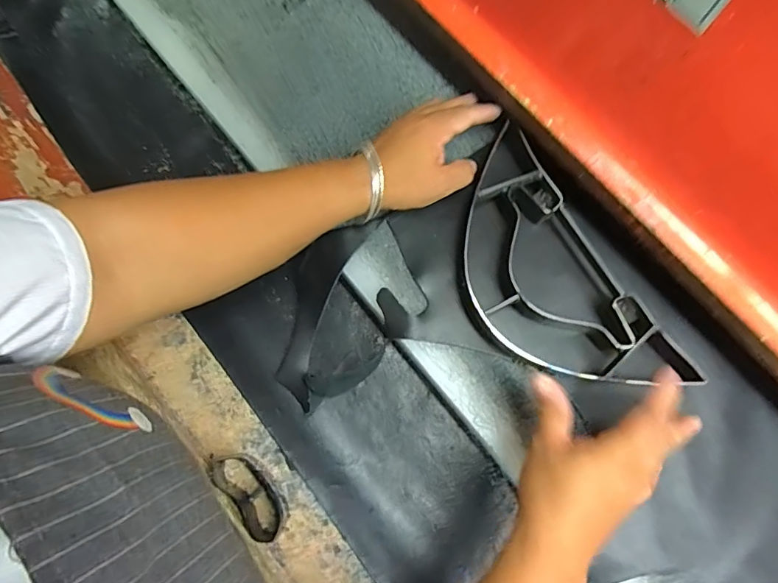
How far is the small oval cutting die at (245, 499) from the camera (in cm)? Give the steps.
Edges: (214, 458), (273, 541)
Real span ≈ 8.5 cm
Apparent span = √((273 − 214)² + (541 − 458)²) = 102 px
Focal length ≈ 490 px
Distance = focal length × real span / apparent span = 490 × 8.5 / 102 = 40.8 cm
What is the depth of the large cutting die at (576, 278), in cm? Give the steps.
Edges: (504, 121), (700, 386)
Real span ≈ 29.0 cm
Apparent span = √((700 − 504)² + (386 − 121)²) = 330 px
Distance = focal length × real span / apparent span = 490 × 29.0 / 330 = 43.1 cm
